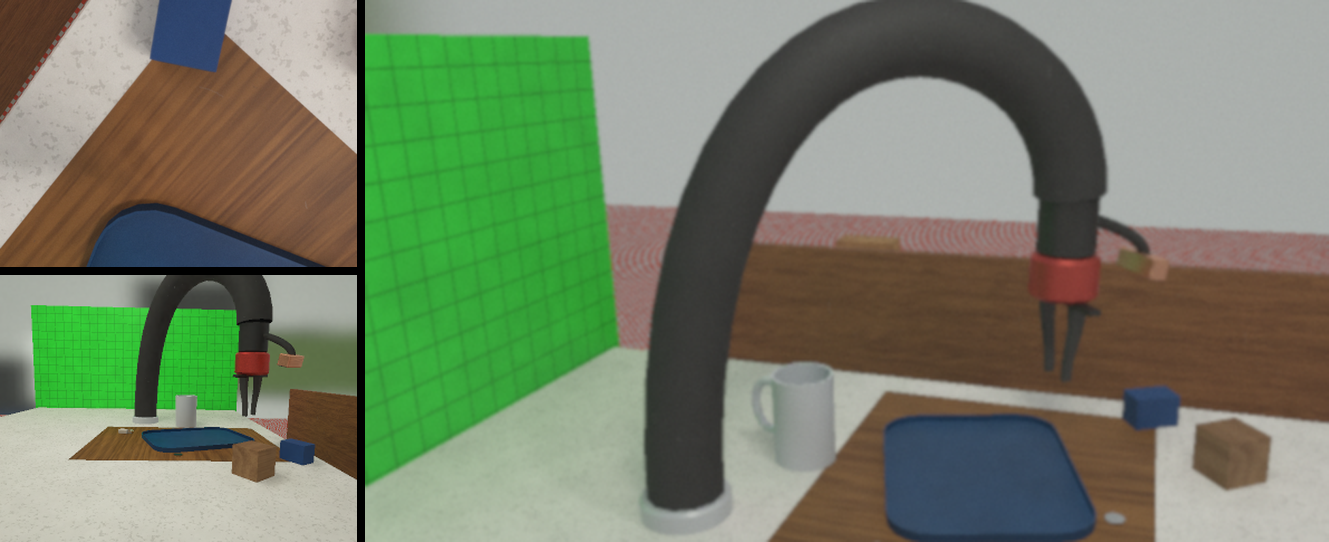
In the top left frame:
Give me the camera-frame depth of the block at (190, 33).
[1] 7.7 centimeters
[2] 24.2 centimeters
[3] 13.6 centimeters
3
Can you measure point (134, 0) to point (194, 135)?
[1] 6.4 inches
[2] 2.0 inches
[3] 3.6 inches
3
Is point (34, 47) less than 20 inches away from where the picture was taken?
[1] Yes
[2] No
2
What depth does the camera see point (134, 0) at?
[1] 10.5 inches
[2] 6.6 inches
2
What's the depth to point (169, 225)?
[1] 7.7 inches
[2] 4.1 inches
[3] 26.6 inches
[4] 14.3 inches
1
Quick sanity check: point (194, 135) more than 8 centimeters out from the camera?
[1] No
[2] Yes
2
